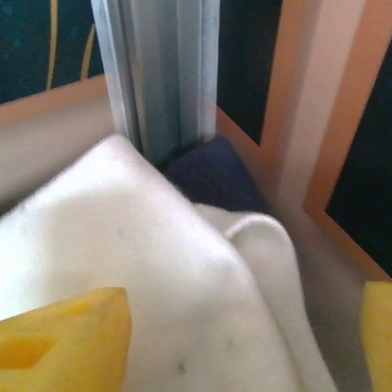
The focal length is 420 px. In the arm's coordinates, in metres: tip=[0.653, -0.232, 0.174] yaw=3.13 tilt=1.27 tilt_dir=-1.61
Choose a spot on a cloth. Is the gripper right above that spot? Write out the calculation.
Cloth: at (141, 255)
Spot straight below the gripper: (236, 354)
Gap right in the image ≈ -0.029 m
Gap up in the image ≈ 0.027 m
Image right, in the arm's axes = (cos(yaw), sin(yaw)) = (cos(3.13), sin(3.13)) = (-1.000, 0.012)
Image up, in the arm's axes = (-sin(yaw), cos(yaw)) = (-0.012, -1.000)
Move = gap right * image right + gap up * image up = -0.029 * (-1.000, 0.012) + 0.027 * (-0.012, -1.000) = (0.029, -0.027) m
Goal = tip + move = (0.653, -0.232) + (0.029, -0.027) = (0.682, -0.259) m
Length of the move = sqrt(0.029^2 + (-0.027)^2) = 0.040 m
Lined up (within 0.02 m)? 0.040 >= 0.02, so no
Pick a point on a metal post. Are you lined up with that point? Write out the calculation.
Metal post: at (152, 21)
Spot straight below the gripper: (236, 354)
Gap right in the image ≈ -0.036 m
Gap up in the image ≈ 0.123 m
Image right, in the arm's axes = (cos(yaw), sin(yaw)) = (cos(3.13), sin(3.13)) = (-1.000, 0.012)
Image up, in the arm's axes = (-sin(yaw), cos(yaw)) = (-0.012, -1.000)
Move = gap right * image right + gap up * image up = -0.036 * (-1.000, 0.012) + 0.123 * (-0.012, -1.000) = (0.035, -0.123) m
Goal = tip + move = (0.653, -0.232) + (0.035, -0.123) = (0.688, -0.355) m
Length of the move = sqrt(0.035^2 + (-0.123)^2) = 0.128 m
Lined up (within 0.02 m)? 0.128 >= 0.02, so no
